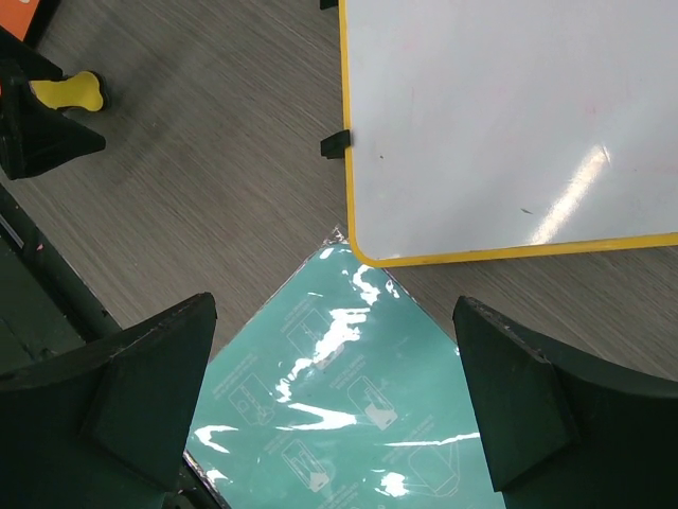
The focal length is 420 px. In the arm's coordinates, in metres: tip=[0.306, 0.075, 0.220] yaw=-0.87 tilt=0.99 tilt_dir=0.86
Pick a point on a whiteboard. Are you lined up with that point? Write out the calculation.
Whiteboard: at (512, 124)
Where the gripper would land if lowered vertically: (395, 299)
Error right in the picture ~ 0.081 m
Error up in the picture ~ 0.103 m
Picture right, in the arm's axes = (cos(yaw), sin(yaw)) = (cos(-0.87), sin(-0.87)) = (0.645, -0.764)
Picture up, in the arm's axes = (-sin(yaw), cos(yaw)) = (0.764, 0.645)
Move = error right * picture right + error up * picture up = 0.081 * (0.645, -0.764) + 0.103 * (0.764, 0.645) = (0.131, 0.005) m
Goal = tip + move = (0.306, 0.075) + (0.131, 0.005) = (0.437, 0.080) m
Length of the move = sqrt(0.131**2 + 0.005**2) = 0.131 m
Lined up (within 0.02 m)? 0.131 >= 0.02, so no
